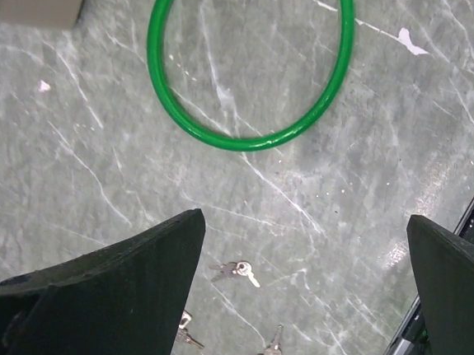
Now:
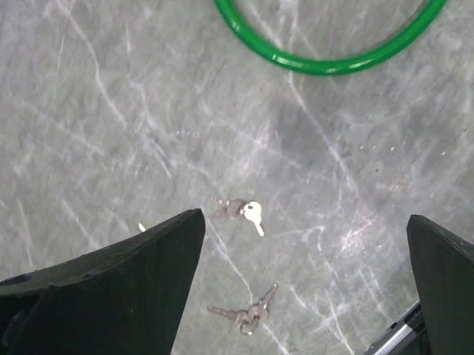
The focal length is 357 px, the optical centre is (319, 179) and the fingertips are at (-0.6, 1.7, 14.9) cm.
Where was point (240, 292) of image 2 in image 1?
[253, 338]
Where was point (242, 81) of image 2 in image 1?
[208, 168]
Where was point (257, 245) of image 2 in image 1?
[256, 295]
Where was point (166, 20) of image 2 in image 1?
[141, 137]
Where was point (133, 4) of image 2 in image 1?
[115, 133]
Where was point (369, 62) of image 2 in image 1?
[303, 126]
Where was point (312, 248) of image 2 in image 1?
[302, 288]
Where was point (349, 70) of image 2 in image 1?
[288, 137]
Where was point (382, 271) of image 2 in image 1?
[367, 295]
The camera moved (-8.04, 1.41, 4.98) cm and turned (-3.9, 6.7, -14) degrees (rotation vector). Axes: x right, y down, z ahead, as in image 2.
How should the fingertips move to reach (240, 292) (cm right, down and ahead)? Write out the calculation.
Match in image 1: (253, 338)
Lens distortion: small
Without the rotation = (253, 338) rotated by (3.9, -6.7, 14) degrees = (177, 289)
Parallax in x = 177 - 240 = -63 px
Pixels from centre = 177 - 319 = -142 px
Depth = (focal length * move right - pixels from centre * move ahead) / parallax = (357 * (-8.04) - (-142) * 4.98) / (-63) = (-2870.28 - (-707.16)) / (-63) = -2163.12 / (-63) = 34.3 cm
Right of the camera = (x - centre x) * depth / focal length = (240 - 319) * 34.3 / 357 = -7.6 cm
Down from the camera = (y - centre y) * depth / focal length = (292 - 179) * 34.3 / 357 = 10.9 cm
From the fingertips = (right, down, depth) - fingertips = (-7.6, 10.9, 34.3) - (-0.6, 1.7, 14.9) = (-7.0, 9.2, 19.4) cm
Would closing now pinch that exact spot? no
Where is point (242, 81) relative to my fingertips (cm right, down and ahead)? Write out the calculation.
Match in image 1: (208, 168)
Lens distortion: small
Without the rotation = (208, 168) rotated by (3.9, -6.7, 14) degrees = (169, 110)
Parallax in x = 169 - 242 = -73 px
Pixels from centre = 169 - 319 = -150 px
Depth = (focal length * move right - pixels from centre * move ahead) / parallax = (357 * (-8.04) - (-150) * 4.98) / (-73) = (-2870.28 - (-747)) / (-73) = -2123.28 / (-73) = 29.1 cm
Right of the camera = (x - centre x) * depth / focal length = (242 - 319) * 29.1 / 357 = -6.3 cm
Down from the camera = (y - centre y) * depth / focal length = (81 - 179) * 29.1 / 357 = -8.0 cm
From the fingertips = (right, down, depth) - fingertips = (-6.3, -8.0, 29.1) - (-0.6, 1.7, 14.9) = (-5.7, -9.7, 14.2) cm
Would closing now pinch that exact spot? no
